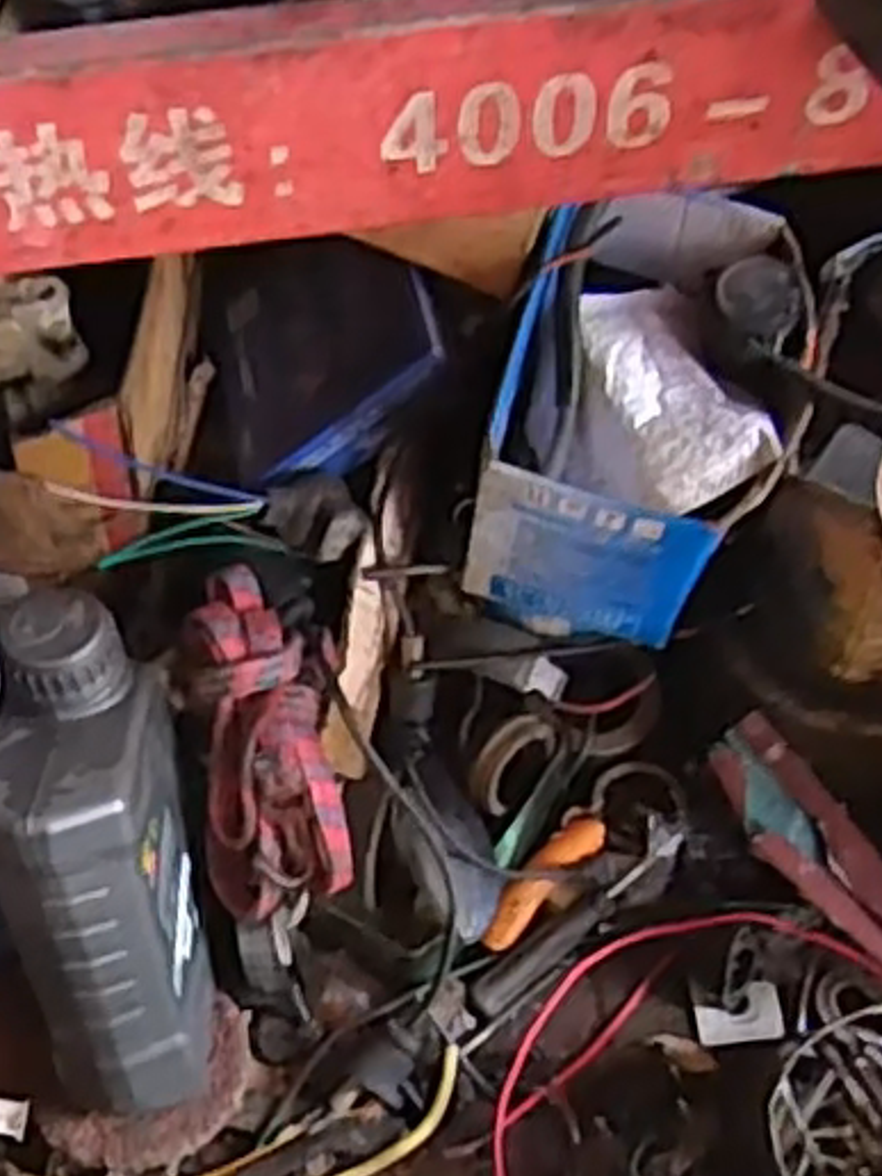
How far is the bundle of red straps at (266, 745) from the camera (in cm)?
58.8
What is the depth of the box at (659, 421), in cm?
58.9
